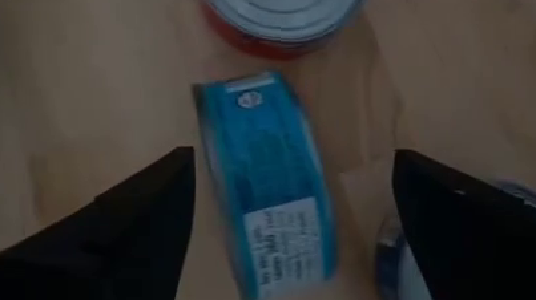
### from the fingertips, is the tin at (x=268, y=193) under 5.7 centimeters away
yes

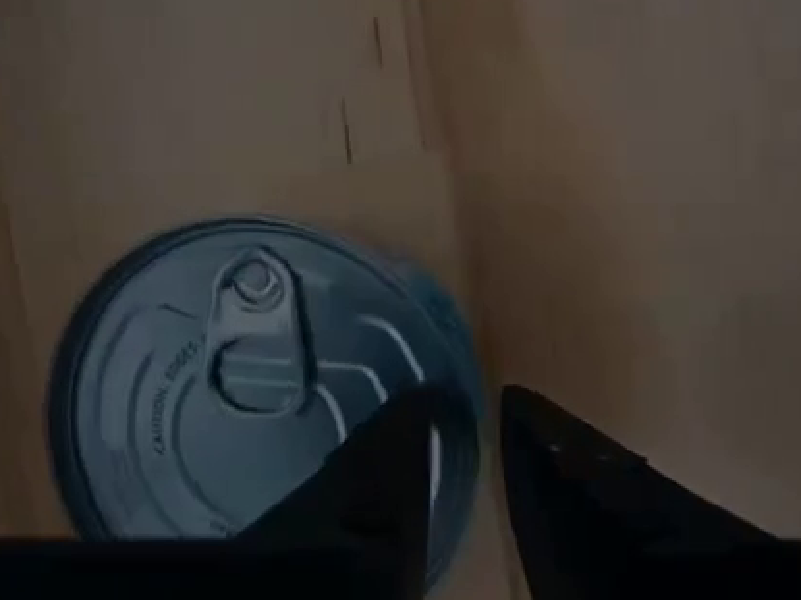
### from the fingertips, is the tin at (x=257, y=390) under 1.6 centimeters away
no

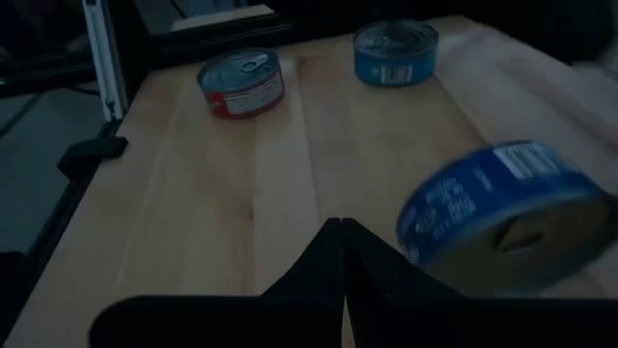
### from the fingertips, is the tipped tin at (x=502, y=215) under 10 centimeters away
yes

